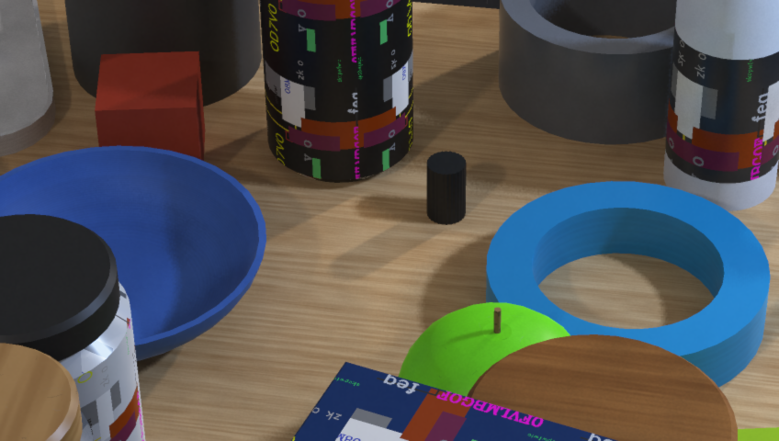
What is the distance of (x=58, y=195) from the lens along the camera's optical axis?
92.8 centimetres

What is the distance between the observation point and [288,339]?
2.885ft

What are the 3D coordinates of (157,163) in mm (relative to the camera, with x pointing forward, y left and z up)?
(929, 98, 24)

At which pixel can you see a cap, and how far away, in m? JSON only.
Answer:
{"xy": [445, 187], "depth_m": 0.924}

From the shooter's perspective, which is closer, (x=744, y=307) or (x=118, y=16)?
(x=744, y=307)

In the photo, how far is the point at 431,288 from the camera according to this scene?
90.3cm

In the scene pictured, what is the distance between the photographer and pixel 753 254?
0.879 m

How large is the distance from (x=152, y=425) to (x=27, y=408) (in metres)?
0.196

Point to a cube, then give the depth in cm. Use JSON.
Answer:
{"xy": [152, 102], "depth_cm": 93.6}

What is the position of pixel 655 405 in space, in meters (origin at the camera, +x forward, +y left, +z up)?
(0.639, -0.077, -0.054)

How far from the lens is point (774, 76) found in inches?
35.61

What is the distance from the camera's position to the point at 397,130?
3.120ft

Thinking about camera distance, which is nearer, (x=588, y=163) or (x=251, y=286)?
(x=251, y=286)

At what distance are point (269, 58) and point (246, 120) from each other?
0.070 m

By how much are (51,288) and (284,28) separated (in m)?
0.238

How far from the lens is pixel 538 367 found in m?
0.653

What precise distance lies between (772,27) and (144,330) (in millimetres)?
279

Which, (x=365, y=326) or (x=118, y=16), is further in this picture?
(x=118, y=16)

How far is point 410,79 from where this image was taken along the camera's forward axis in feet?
3.110
